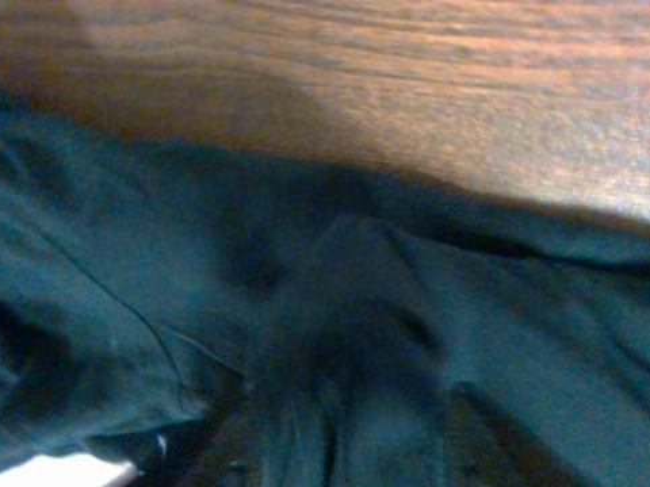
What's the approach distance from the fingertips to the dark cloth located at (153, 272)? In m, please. 0.054
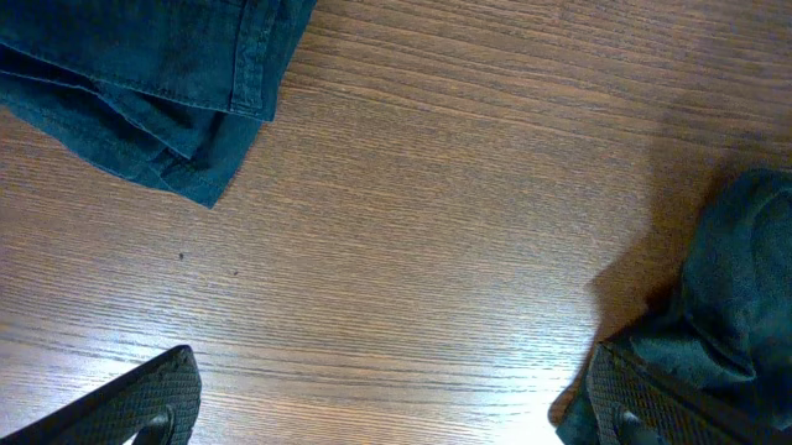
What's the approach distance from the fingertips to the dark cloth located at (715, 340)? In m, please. 0.092
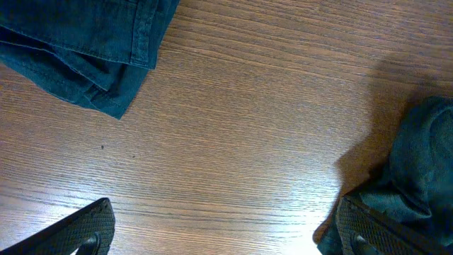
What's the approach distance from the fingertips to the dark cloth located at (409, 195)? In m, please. 0.092
